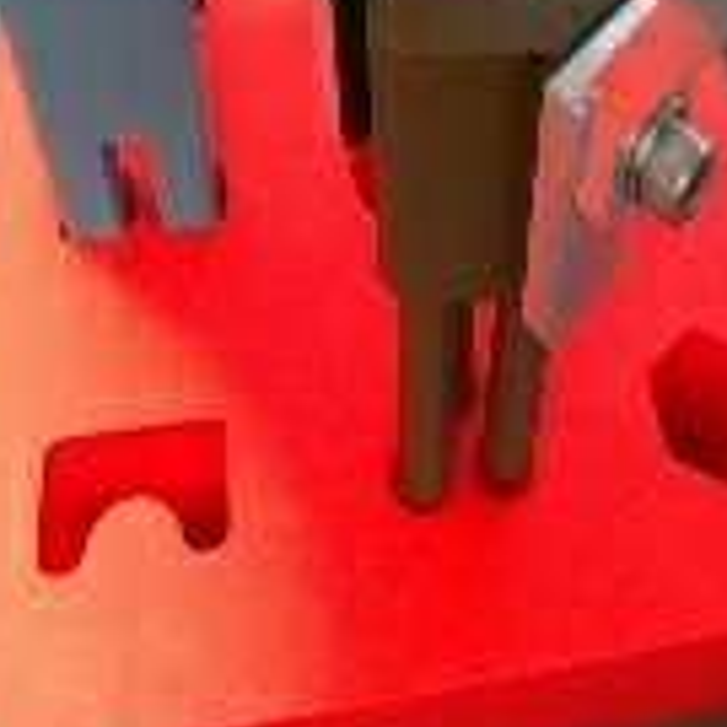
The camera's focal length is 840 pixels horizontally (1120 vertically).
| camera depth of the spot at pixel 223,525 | 23.0 centimetres |
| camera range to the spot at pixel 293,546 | 19.1 centimetres |
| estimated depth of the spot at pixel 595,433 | 20.4 centimetres |
